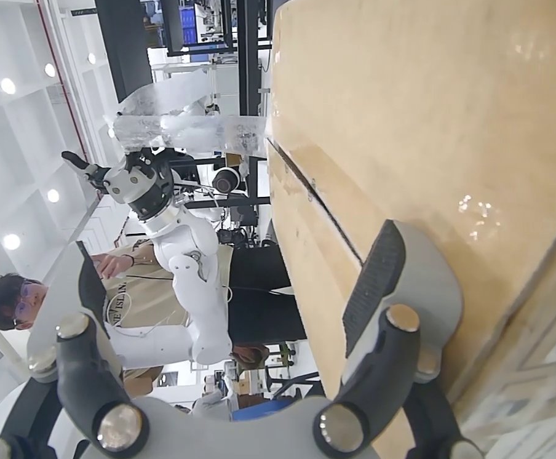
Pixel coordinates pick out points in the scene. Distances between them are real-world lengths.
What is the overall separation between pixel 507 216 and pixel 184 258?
0.47 m

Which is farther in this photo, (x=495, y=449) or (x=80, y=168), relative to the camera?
(x=80, y=168)

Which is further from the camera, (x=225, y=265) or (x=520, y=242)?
(x=225, y=265)

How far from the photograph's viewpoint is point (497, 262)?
0.255ft

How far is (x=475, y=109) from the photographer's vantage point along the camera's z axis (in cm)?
8.6

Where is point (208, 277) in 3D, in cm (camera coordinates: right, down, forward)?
(-12.9, 9.2, 53.2)

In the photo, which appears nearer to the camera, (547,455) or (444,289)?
(444,289)

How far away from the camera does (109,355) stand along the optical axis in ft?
0.24

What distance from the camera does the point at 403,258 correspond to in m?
0.09

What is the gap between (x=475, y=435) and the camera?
100 mm

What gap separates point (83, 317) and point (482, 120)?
4.77 inches

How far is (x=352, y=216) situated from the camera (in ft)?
0.51

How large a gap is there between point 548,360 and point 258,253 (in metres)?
0.98

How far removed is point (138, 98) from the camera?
1.228ft

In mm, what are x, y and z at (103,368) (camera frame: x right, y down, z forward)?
(-41, 33, 67)

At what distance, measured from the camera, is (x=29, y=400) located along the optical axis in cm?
6.8

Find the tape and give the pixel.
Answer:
(192,127)

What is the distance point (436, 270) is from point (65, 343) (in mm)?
99
